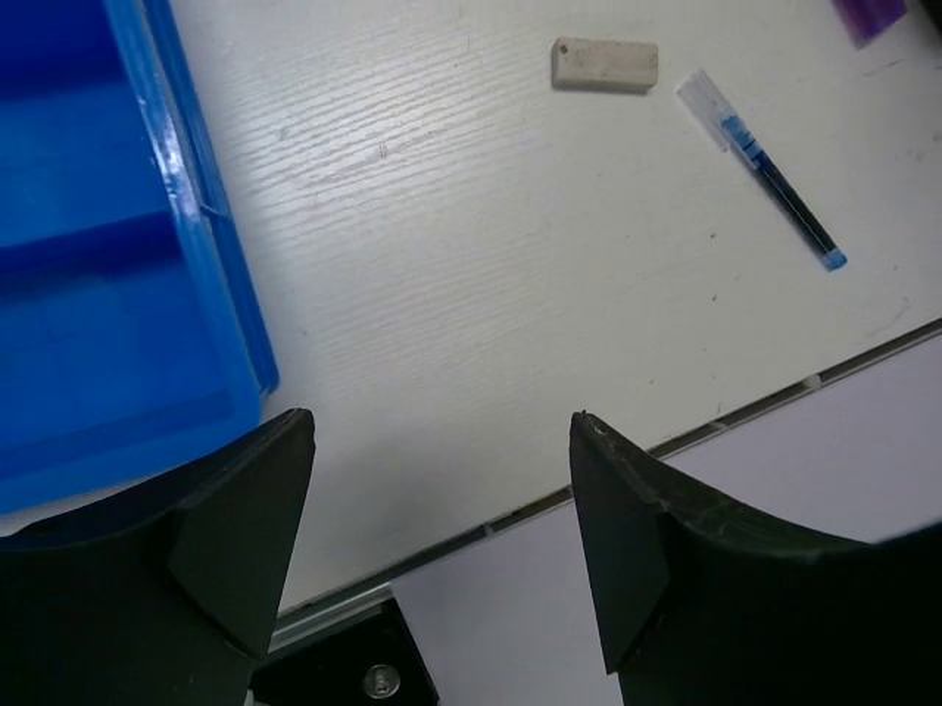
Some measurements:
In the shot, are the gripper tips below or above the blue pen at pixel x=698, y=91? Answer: below
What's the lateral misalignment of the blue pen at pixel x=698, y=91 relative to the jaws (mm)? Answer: right by 134
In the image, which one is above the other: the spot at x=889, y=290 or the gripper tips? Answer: the spot at x=889, y=290
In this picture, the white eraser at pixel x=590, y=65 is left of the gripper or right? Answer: right
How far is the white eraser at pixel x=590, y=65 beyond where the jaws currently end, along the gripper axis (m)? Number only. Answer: 0.217
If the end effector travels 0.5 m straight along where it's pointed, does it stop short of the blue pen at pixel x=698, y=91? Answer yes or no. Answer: no
